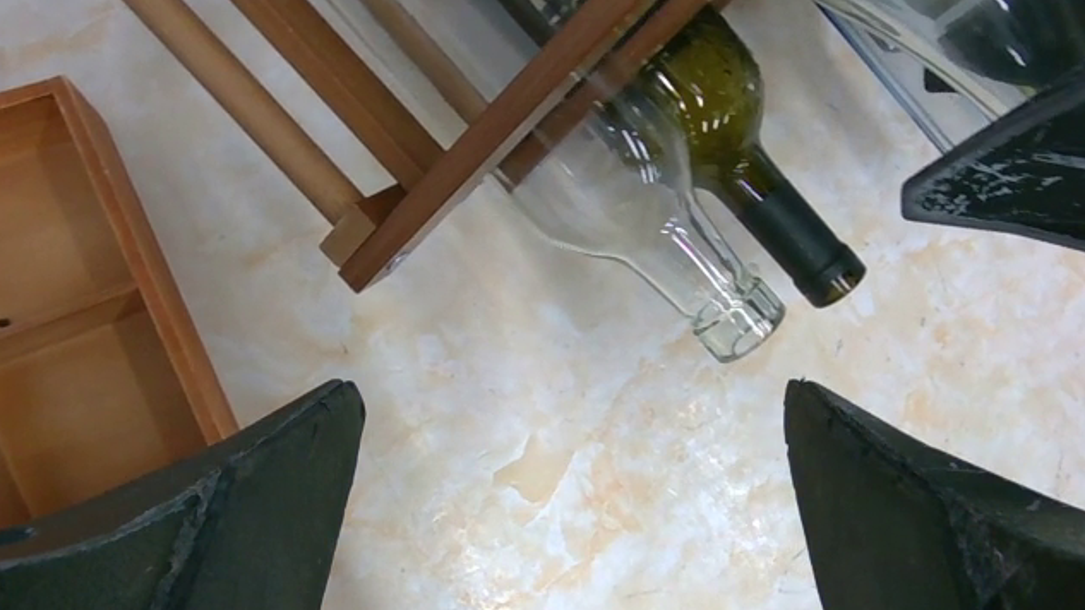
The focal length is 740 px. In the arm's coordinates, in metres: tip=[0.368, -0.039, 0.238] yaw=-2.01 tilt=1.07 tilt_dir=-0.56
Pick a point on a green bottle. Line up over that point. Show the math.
Green bottle: pixel (739, 134)
Spot straight below the gripper: (475, 426)
Gap right in the picture ~ 0.102 m
Gap up in the picture ~ 0.122 m
Picture right, in the arm's axes = (cos(yaw), sin(yaw)) = (cos(-2.01), sin(-2.01)) = (-0.425, -0.905)
Picture up, in the arm's axes = (-sin(yaw), cos(yaw)) = (0.905, -0.425)
Move = gap right * picture right + gap up * picture up = 0.102 * (-0.425, -0.905) + 0.122 * (0.905, -0.425) = (0.067, -0.144) m
New position = tip + move = (0.368, -0.039) + (0.067, -0.144) = (0.435, -0.183) m
Length of the move = sqrt(0.067**2 + (-0.144)**2) = 0.159 m
Lined up before the move (within 0.02 m)? 0.159 >= 0.02, so no
